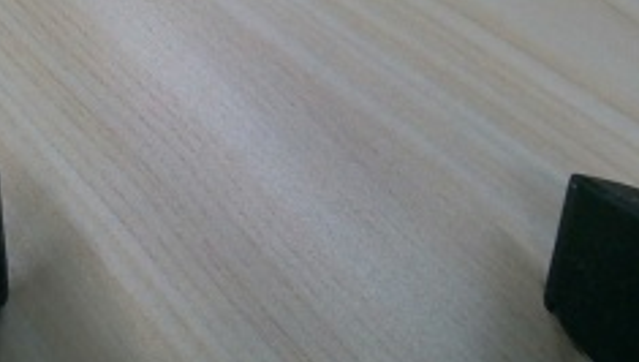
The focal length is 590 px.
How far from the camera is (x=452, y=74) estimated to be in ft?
0.407

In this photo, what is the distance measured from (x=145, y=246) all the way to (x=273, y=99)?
3.8 cm

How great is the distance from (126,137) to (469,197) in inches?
2.50

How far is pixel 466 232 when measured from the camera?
0.109 m

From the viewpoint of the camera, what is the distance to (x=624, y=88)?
0.128 metres

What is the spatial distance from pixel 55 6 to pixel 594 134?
11.1 centimetres

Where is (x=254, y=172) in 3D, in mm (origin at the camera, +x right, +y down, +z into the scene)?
(-12, -2, 108)

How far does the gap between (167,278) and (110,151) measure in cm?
2.7

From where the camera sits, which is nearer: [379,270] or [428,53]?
[379,270]

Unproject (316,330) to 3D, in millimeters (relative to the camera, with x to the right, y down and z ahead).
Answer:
(-1, 24, 98)

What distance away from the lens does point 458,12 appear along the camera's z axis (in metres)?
0.131

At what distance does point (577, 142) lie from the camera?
0.121 metres

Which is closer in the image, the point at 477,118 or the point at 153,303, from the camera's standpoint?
the point at 153,303

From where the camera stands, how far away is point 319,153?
112 mm

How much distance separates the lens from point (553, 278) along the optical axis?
104 mm

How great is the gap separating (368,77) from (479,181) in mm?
29

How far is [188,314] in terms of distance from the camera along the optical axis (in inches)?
3.76

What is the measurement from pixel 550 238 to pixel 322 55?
2.11 inches

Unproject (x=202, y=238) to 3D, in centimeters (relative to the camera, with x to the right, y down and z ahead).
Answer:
(-2.0, 1.0, 10.1)

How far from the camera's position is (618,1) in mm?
139

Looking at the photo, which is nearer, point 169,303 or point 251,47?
point 169,303
